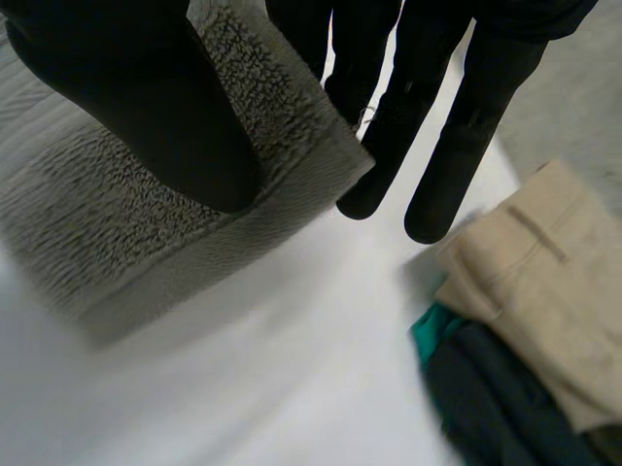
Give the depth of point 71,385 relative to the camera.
Approximately 18.1 centimetres.

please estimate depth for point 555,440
It's about 22.7 centimetres away.

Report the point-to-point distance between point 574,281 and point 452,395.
Around 10.9 centimetres.

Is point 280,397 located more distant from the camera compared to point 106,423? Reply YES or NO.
YES

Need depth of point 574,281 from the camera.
The camera is 24.0 centimetres from point 574,281.

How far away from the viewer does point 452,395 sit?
Roughly 26.1 centimetres from the viewpoint.

